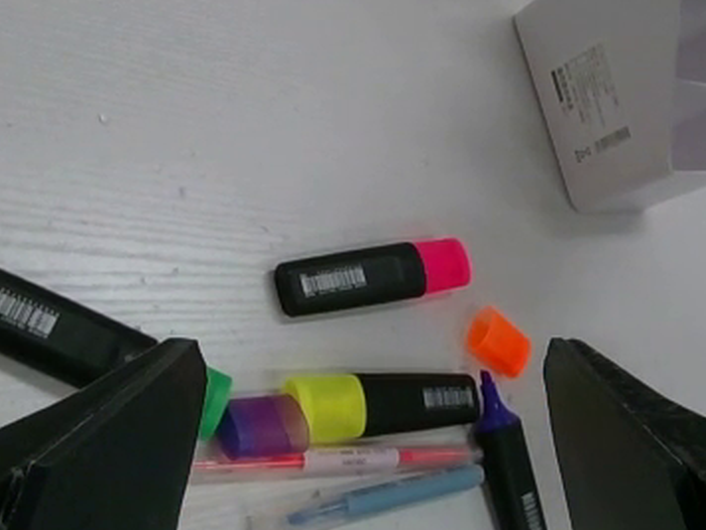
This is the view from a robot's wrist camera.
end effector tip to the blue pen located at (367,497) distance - 18.7 centimetres.
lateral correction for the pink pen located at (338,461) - Left.
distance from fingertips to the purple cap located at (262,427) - 15.3 centimetres.
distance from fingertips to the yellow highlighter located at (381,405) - 18.5 centimetres.
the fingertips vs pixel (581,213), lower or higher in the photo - Lower.
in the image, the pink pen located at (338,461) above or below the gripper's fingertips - Below.
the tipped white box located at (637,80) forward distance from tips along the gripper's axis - 27.9 centimetres.
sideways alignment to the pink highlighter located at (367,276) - Left: 0.9 centimetres.
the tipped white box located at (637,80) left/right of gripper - Right.
